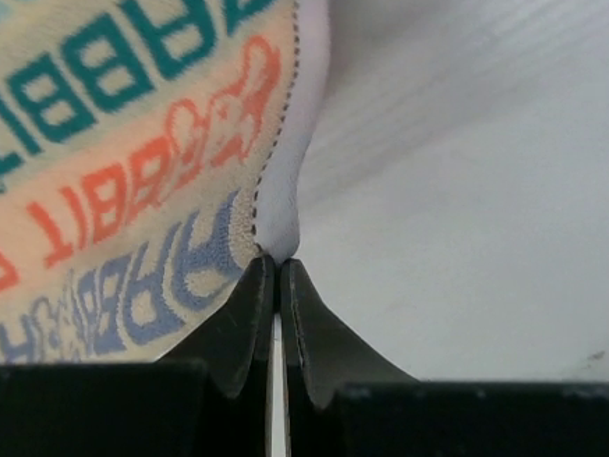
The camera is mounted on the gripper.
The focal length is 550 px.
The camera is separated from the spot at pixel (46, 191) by 25.5 centimetres.
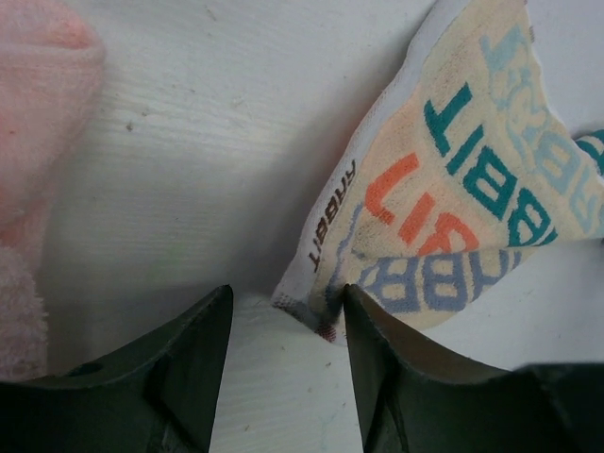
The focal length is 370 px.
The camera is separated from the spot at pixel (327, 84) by 16.1 centimetres.
